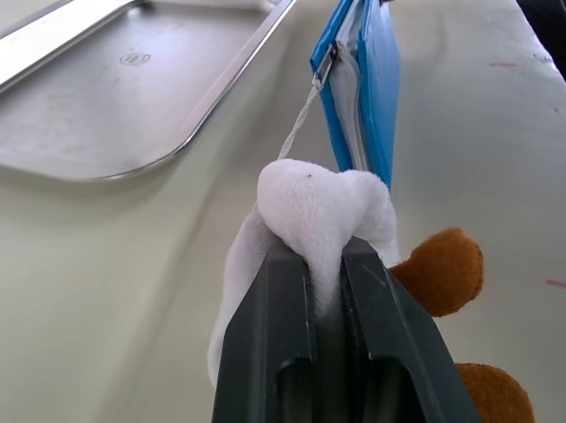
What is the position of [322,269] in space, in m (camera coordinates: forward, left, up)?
(0.073, -0.008, -0.011)

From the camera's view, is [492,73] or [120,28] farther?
[120,28]

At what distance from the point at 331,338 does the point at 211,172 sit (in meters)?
0.156

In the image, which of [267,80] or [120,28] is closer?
[267,80]

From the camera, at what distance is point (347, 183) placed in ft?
0.284

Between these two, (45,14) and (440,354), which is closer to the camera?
(440,354)

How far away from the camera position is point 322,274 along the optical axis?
0.072m

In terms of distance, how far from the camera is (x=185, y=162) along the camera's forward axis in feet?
0.710

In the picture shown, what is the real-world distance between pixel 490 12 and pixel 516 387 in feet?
1.215

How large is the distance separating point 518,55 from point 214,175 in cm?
25.1

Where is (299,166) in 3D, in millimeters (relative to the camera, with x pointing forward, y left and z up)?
(87, -4, 11)

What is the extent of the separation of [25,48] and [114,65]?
0.076m

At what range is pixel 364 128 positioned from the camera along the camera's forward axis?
0.142 meters

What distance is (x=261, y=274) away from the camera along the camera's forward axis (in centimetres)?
7.3

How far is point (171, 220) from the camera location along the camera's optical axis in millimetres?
189

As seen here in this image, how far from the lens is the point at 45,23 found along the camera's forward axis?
1.063ft

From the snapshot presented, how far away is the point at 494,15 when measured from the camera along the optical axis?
0.331 m

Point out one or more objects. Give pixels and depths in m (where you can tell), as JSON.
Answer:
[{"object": "white plush tag", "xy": [320, 212], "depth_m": 0.078}, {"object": "thin cord", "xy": [299, 124]}]
